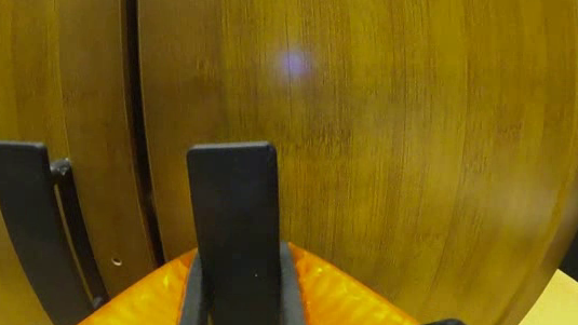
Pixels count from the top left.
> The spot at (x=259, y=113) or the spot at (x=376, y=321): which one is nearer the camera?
spot at (x=376, y=321)
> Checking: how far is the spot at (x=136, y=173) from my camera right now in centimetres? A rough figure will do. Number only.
15
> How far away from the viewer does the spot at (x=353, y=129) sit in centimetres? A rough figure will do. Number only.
15
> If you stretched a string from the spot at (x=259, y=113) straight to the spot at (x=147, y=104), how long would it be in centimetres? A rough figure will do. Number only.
5
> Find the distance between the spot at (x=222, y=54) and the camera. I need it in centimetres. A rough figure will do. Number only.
13
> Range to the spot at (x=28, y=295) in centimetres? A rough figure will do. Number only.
17
